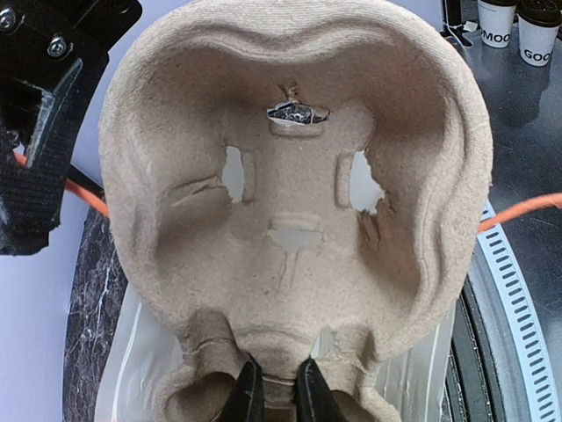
1. Depth of the brown pulp cup carrier seen at column 299, row 220 from the viewer? Answer in millimetres. Just the number.
118
2. How far does the spot at pixel column 379, row 285 lie from the point of view of this shot? Answer in millimetres. Just the number.
92
3. Any idea how far the spot at pixel column 248, row 258 is from the brown pulp cup carrier seen at column 299, row 220? Answer in millimetres. Just the number.
25
4. Is the spot at pixel column 212, row 70 further back in the scene than the spot at pixel column 439, row 13? Yes or no?
no
5. Check whether the distance from the camera to the spot at pixel column 26, row 188 exceeds 99 mm. Yes or no?
no
6. Depth reading at the spot at pixel column 371, row 369? Answer in millimetres. Just the number.
83
7. depth of the spot at pixel column 402, row 312
Answer in millimetres. Just the number.
79
8. Estimate the distance between the camera and the spot at pixel column 248, row 258. Answer in millimetres. Just the number.
113
